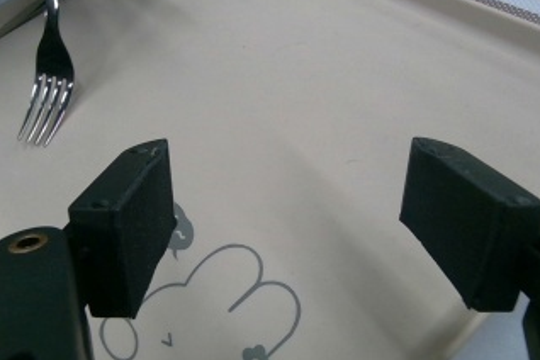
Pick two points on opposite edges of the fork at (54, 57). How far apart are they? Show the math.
True size ≈ 2.3 cm
Edges: (35, 54), (71, 60)
Apparent size = √((71 − 35)² + (60 − 54)²) = 36 px
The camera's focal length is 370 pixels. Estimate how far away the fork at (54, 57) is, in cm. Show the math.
Distance = focal length × true size ÷ apparent size = 370 × 2.3 ÷ 36 = 23.6 cm
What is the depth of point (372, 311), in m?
0.132
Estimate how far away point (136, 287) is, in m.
0.076
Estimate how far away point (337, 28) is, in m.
0.210
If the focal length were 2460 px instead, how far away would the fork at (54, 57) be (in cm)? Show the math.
Distance = focal length × true size ÷ apparent size = 2460 × 2.3 ÷ 36 = 157.2 cm
